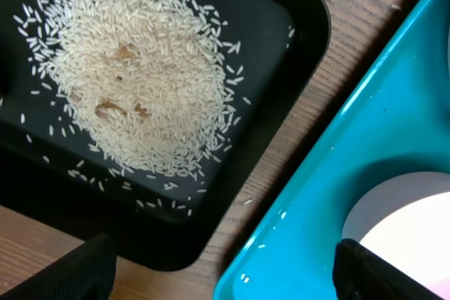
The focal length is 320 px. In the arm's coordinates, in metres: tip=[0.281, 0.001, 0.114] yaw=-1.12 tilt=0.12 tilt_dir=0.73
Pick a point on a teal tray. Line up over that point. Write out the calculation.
Teal tray: at (399, 132)
Where the gripper would land: (230, 130)
Error right in the picture ~ 0.108 m
Error up in the picture ~ 0.001 m
Picture right, in the arm's axes = (cos(yaw), sin(yaw)) = (cos(-1.12), sin(-1.12)) = (0.436, -0.900)
Picture up, in the arm's axes = (-sin(yaw), cos(yaw)) = (0.900, 0.436)
Move = error right * picture right + error up * picture up = 0.108 * (0.436, -0.900) + 0.001 * (0.900, 0.436) = (0.048, -0.097) m
Goal = tip + move = (0.281, 0.001) + (0.048, -0.097) = (0.329, -0.096) m
Length of the move = sqrt(0.048**2 + (-0.097)**2) = 0.108 m
Lined up to begin with (within 0.02 m)? 0.108 >= 0.02, so no
